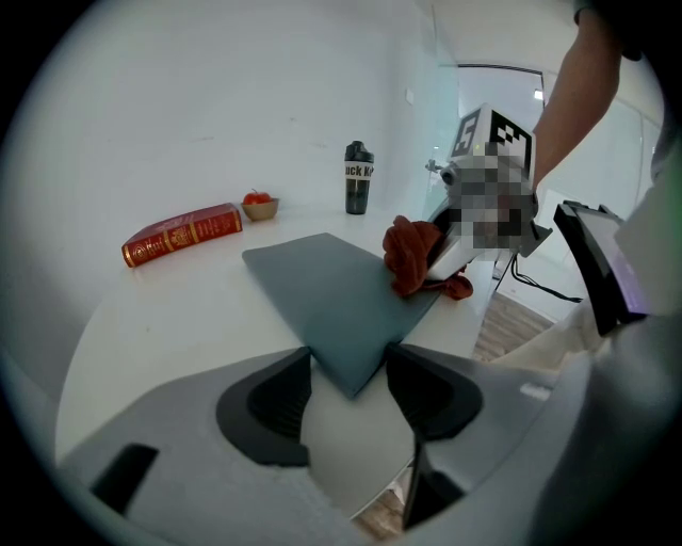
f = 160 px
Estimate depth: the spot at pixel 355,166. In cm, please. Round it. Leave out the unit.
42
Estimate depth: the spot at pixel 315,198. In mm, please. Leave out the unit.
625
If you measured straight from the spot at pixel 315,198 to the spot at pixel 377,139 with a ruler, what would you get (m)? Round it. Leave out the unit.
0.46
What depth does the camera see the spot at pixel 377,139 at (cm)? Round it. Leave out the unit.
66
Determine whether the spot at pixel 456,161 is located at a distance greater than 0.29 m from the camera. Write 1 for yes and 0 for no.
0
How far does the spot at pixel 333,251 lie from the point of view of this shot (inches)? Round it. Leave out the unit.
8
